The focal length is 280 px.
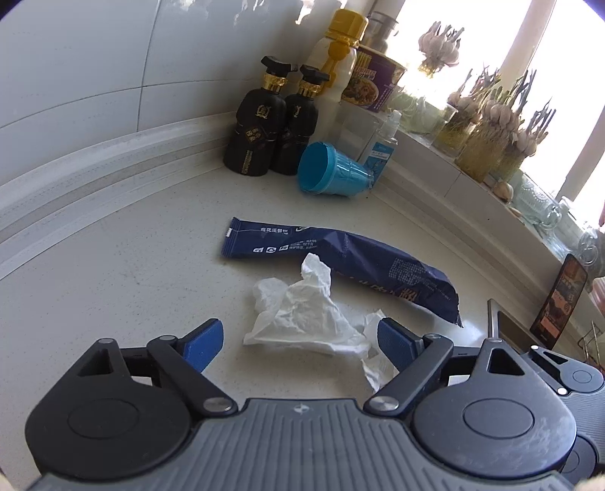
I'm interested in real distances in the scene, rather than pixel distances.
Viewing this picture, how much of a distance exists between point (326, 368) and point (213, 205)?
0.198 metres

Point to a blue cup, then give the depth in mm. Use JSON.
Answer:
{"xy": [332, 172], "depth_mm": 325}

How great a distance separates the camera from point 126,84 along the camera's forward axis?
0.576 feet

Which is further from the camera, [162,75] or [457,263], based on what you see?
[457,263]

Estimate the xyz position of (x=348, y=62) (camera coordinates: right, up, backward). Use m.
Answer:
(0.069, 0.268, -0.309)

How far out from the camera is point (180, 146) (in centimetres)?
27.7

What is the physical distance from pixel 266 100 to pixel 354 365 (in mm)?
292

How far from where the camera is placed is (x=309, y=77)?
0.295m

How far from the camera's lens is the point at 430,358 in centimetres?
7.6

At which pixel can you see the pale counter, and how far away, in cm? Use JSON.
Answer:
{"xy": [113, 272], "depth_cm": 18.4}

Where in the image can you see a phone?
(560, 298)

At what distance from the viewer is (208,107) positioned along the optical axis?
11.20 inches

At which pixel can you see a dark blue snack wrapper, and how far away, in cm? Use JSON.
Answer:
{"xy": [340, 253], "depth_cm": 24.4}

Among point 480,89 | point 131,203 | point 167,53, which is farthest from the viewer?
point 480,89

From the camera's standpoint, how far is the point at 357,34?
0.284 meters

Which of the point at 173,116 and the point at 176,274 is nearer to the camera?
the point at 176,274

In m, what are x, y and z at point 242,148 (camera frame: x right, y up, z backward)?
(-0.069, 0.134, -0.322)

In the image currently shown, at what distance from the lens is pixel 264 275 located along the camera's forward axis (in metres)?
0.240

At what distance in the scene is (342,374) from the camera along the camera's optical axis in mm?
196

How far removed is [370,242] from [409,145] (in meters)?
0.246

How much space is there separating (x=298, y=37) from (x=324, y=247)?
1.049 feet
